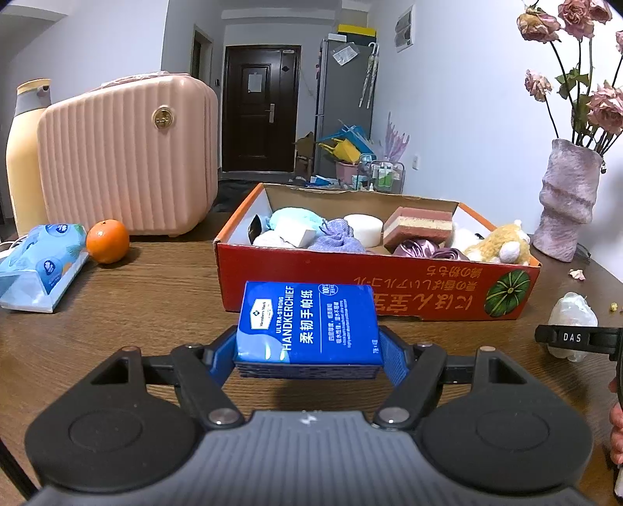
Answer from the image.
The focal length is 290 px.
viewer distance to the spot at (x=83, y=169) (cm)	32
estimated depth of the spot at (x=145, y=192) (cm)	35
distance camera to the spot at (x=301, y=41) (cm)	356
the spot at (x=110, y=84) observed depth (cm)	33
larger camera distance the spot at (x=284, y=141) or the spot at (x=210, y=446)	spot at (x=284, y=141)
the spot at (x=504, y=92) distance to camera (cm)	79
